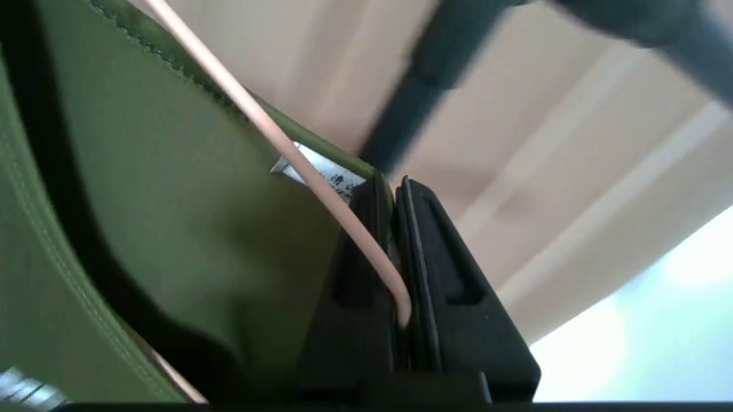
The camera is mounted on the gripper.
Quick one: depth of point (323, 118)?
[a] 9.9 in
[b] 19.6 in
[c] 2.5 in
[d] 5.0 in
b

